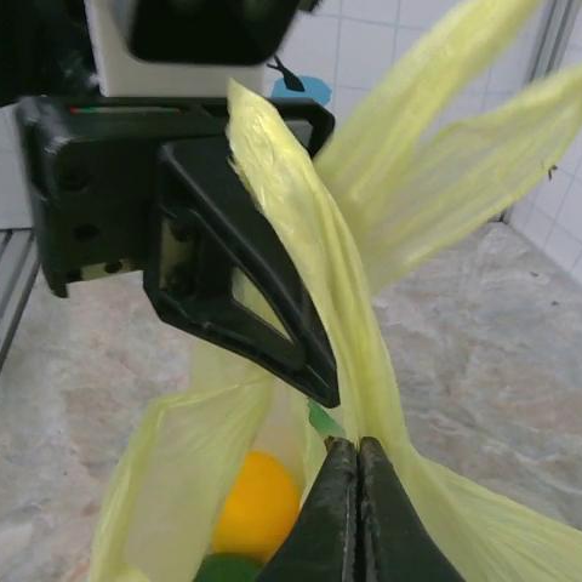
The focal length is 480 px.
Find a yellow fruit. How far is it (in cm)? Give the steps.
Location: (257, 520)
Edges: (241, 554), (280, 466)
Apparent span = sqrt((280 - 241)**2 + (554 - 466)**2) = 96 px
True span ~ 6.6 cm
Distance from the camera = focal length * true span / apparent span = 480 * 6.6 / 96 = 33.0 cm
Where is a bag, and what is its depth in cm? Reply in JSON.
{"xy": [383, 199], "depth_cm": 11.2}
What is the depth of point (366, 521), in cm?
6.3
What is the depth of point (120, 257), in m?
0.151
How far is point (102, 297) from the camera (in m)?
0.555
